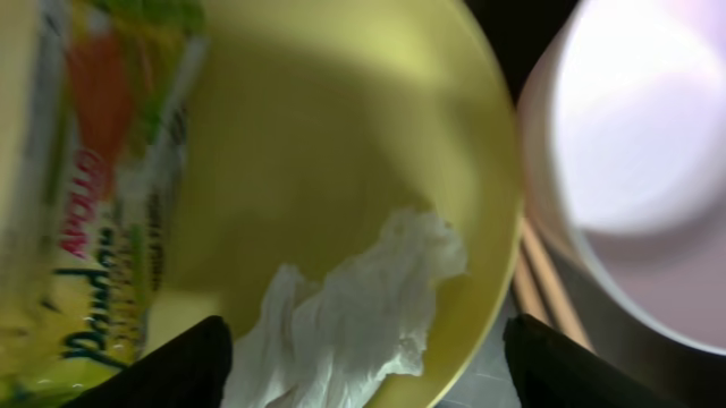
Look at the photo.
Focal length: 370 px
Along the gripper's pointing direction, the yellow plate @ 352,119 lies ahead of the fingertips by 0.06 m.
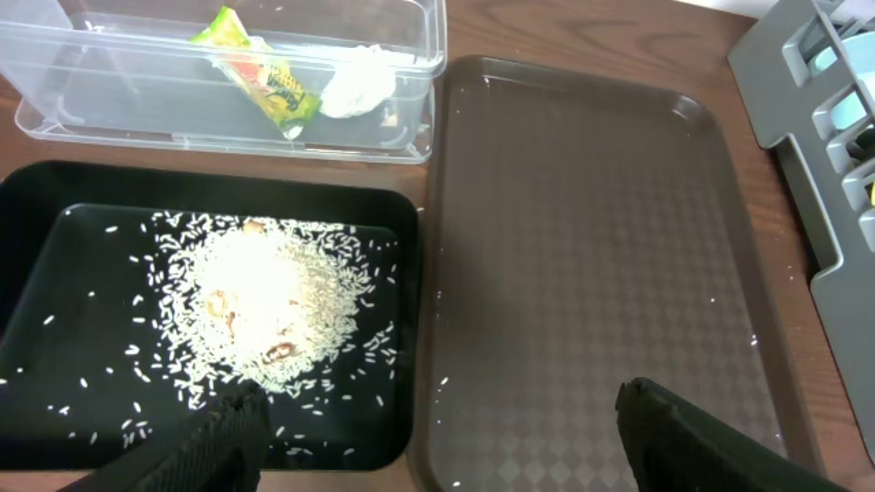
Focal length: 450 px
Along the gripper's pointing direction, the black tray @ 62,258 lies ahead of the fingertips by 0.20 m.
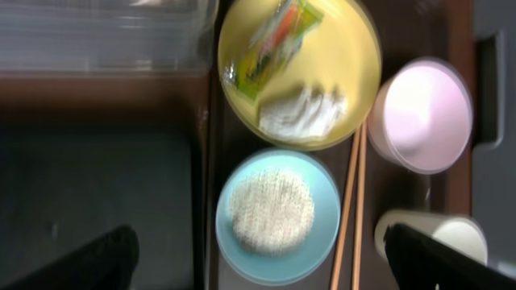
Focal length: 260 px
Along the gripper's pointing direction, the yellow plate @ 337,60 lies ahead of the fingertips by 0.25 m.
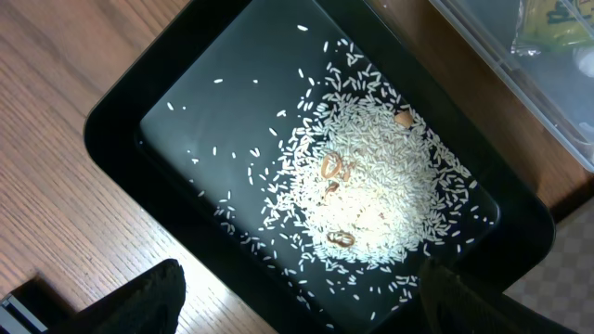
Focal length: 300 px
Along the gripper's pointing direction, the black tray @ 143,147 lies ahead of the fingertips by 0.14 m.
